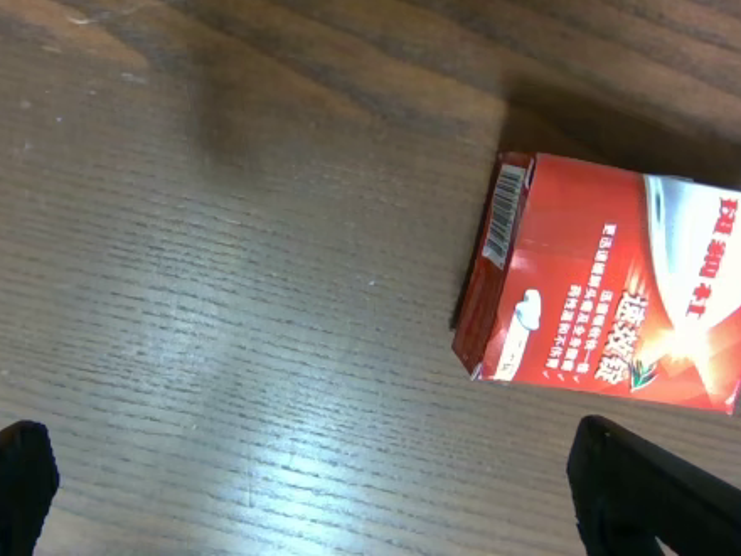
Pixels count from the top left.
[request] What is the Euclidean distance from the gripper fingertips to the small red box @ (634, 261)? Give it in cm. Number only.
[reply] 12.1
